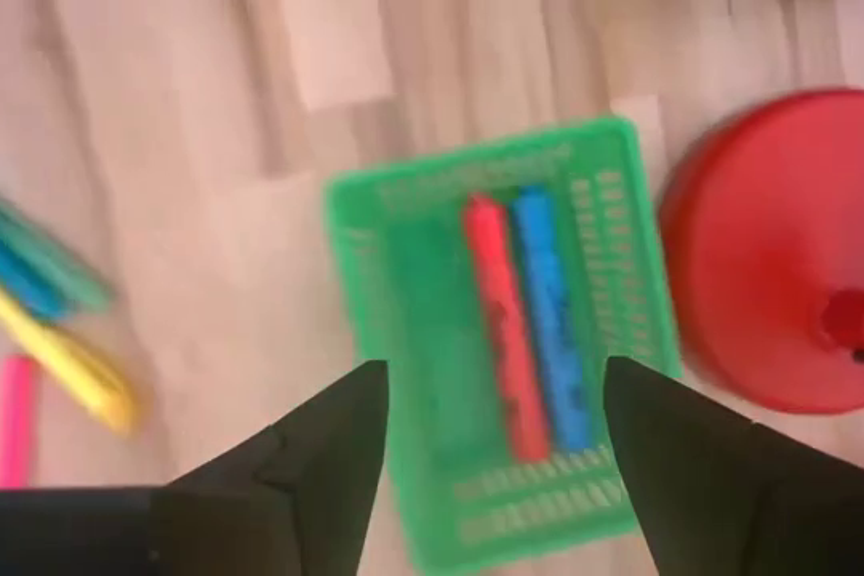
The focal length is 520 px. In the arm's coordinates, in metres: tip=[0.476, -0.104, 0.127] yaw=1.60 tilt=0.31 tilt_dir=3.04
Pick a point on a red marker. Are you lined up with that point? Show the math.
Red marker: pixel (493, 320)
Spot straight below the gripper: (461, 316)
Offset right in the image ≈ 0.014 m
Offset up in the image ≈ -0.001 m
Image right, in the arm's axes = (cos(yaw), sin(yaw)) = (cos(1.60), sin(1.60)) = (-0.029, 1.000)
Image up, in the arm's axes = (-sin(yaw), cos(yaw)) = (-1.000, -0.029)
Move = offset right × image right + offset up × image up = 0.014 × (-0.029, 1.000) + (-0.001) × (-1.000, -0.029) = (0.001, 0.014) m
New position = tip + move = (0.476, -0.104) + (0.001, 0.014) = (0.477, -0.090) m
Distance to move = √(0.001² + 0.014²) = 0.014 m
Lined up (within 0.02 m)? 0.014 < 0.02, so yes
